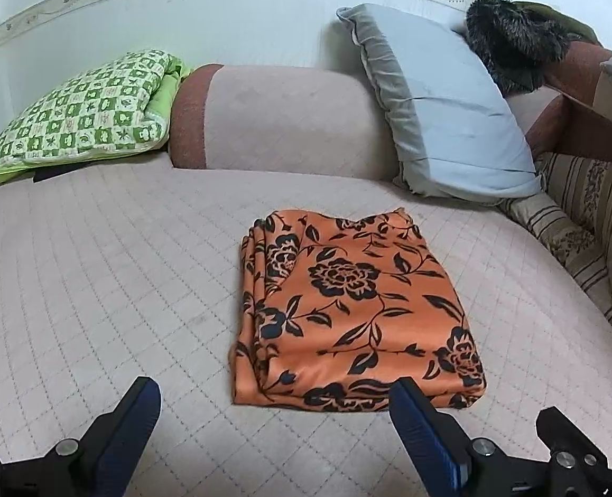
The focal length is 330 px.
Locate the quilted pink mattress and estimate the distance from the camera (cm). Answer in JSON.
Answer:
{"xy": [63, 273], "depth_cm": 33.4}

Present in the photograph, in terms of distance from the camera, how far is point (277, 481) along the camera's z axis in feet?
0.627

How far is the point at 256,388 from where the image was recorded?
0.238 meters

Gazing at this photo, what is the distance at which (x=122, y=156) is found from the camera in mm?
633

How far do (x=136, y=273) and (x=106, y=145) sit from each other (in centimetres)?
42.2

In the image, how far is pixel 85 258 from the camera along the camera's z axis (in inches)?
14.41

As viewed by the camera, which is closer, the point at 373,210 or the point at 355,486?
the point at 355,486

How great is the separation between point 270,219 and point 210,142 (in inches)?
14.87

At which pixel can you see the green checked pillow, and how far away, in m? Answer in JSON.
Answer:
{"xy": [89, 110], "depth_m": 0.565}

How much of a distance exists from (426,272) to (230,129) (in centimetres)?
51.1

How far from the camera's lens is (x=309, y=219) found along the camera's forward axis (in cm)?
40.5

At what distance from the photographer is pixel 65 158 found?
0.566 meters

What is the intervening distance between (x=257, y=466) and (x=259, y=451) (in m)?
0.013

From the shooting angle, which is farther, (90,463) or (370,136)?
(370,136)

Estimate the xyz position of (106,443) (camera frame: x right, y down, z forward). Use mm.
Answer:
(-50, 49, 60)

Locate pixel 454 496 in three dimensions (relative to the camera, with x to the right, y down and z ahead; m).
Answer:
(0.040, 0.060, 0.057)

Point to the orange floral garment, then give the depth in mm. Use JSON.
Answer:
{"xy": [353, 310], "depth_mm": 290}

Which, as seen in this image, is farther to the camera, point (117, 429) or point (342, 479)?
point (342, 479)

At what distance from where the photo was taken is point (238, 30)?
2.469 ft

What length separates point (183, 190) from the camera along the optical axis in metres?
0.560
